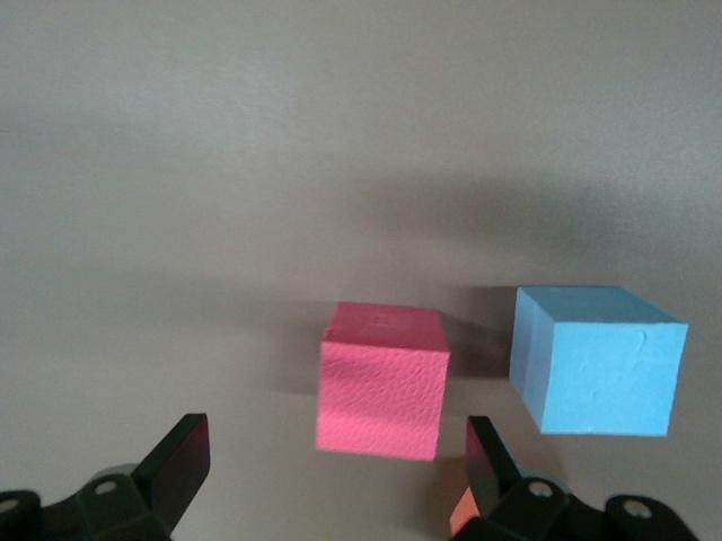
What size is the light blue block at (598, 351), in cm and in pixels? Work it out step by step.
Physical size: about 8.0 cm
Edges: (597, 434), (600, 287)
Apparent size = sqrt((600 - 597)^2 + (434 - 287)^2) = 147 px
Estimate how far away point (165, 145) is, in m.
0.244
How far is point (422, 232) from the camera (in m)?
0.252
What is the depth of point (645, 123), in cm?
23.2
